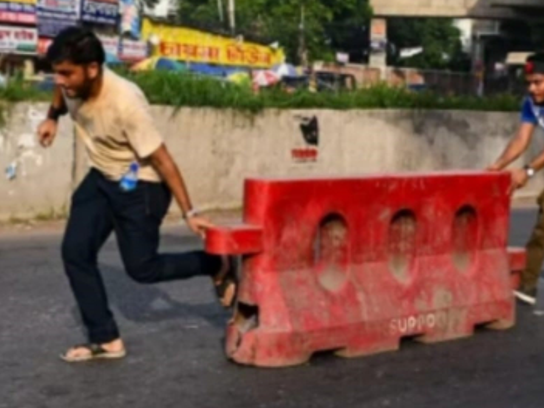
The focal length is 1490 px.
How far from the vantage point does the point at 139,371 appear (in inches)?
275

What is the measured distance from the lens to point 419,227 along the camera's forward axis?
7.77m

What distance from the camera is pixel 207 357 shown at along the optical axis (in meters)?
7.36

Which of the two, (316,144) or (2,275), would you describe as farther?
(316,144)

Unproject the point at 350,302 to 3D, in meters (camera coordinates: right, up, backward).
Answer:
(0.38, -0.48, -7.34)

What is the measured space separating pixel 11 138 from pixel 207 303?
5.62 meters

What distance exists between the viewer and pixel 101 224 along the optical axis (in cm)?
703

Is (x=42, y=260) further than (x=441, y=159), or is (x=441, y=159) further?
(x=441, y=159)

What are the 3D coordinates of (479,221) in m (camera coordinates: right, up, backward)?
(1.15, -0.10, -8.18)

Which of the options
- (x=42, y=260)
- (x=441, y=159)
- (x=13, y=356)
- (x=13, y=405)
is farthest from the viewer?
(x=441, y=159)

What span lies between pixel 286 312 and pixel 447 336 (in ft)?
4.13

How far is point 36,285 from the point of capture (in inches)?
396

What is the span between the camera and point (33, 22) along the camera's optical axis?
55730 millimetres

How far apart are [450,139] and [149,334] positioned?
11.8 meters

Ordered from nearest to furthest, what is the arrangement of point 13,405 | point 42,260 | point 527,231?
1. point 13,405
2. point 42,260
3. point 527,231

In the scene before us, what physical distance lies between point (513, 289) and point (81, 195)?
2.87 meters

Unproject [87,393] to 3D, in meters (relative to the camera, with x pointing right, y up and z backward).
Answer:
(-0.79, -0.81, -6.46)

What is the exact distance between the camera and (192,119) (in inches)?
620

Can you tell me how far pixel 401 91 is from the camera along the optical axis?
62.2 ft

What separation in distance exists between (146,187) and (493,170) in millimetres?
2205

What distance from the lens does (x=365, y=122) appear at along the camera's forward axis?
1783 centimetres

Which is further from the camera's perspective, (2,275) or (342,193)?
(2,275)

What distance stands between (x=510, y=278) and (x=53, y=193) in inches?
280
